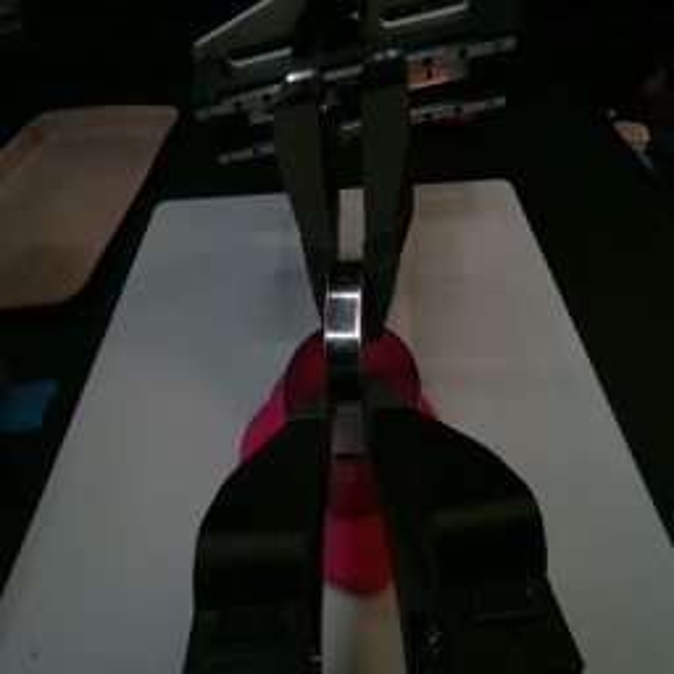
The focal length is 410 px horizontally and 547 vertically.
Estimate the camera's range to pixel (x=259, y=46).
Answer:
17.6cm
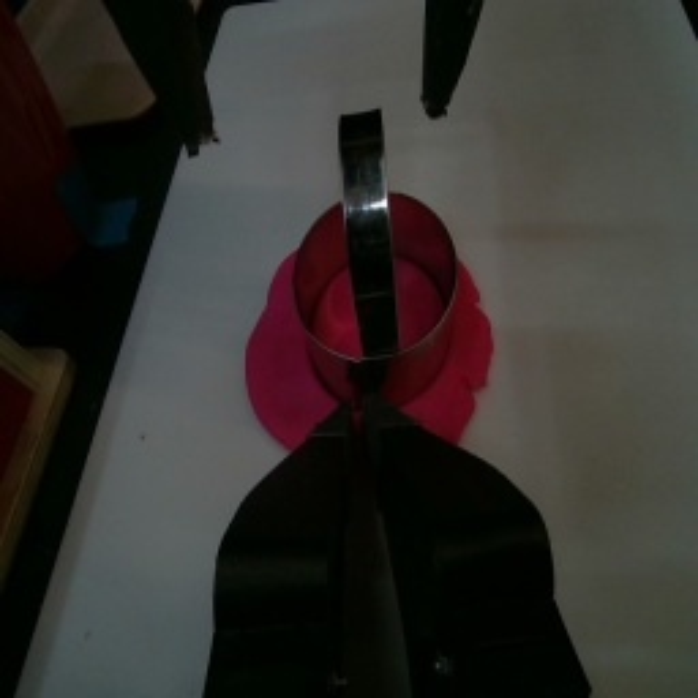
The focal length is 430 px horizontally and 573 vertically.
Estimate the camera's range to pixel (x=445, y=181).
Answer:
19.5cm
